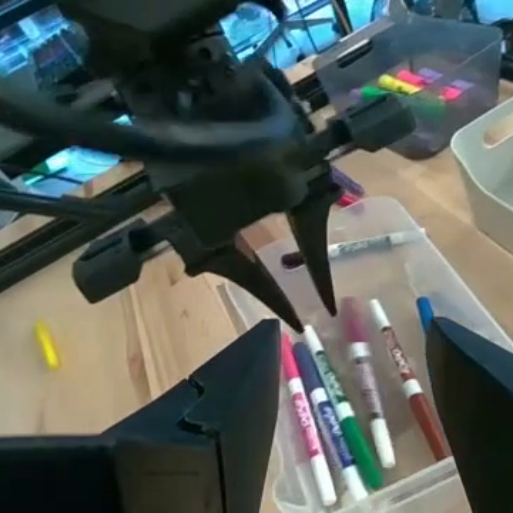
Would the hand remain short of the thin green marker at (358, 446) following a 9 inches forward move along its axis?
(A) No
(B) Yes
A
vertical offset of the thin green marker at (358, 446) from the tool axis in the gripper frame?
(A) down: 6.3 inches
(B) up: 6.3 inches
A
